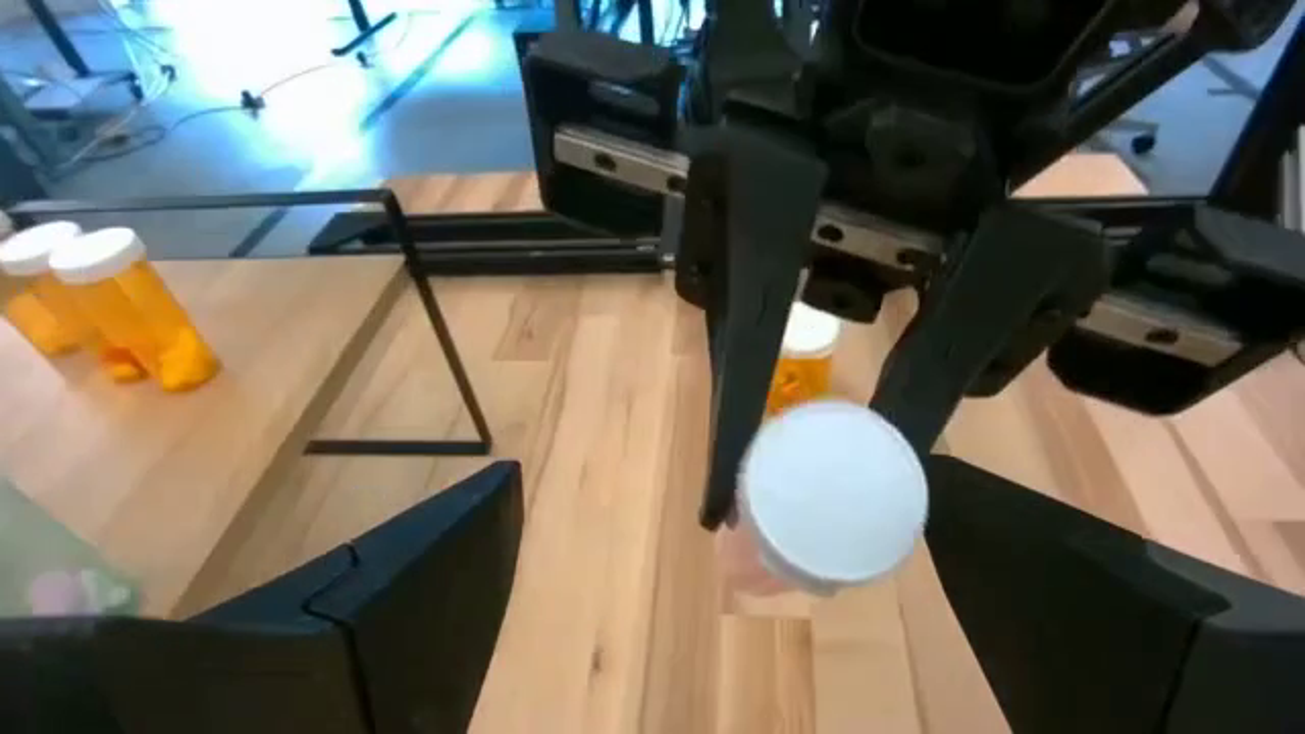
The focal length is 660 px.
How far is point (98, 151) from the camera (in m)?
2.909
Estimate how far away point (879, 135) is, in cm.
14.7
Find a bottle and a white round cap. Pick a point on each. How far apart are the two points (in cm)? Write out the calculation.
Bottle: at (102, 266), depth ≈ 22.3 cm
White round cap: at (25, 251), depth ≈ 22.9 cm
Difference in the image plane ≈ 3.2 cm
Depth difference = 22.9 − 22.3 = 0.6 cm
Straight-line distance = √(difference in the image plane² + depth difference²) = √(3.2² + 0.6²) = 3.3 cm
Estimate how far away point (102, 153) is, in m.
2.884
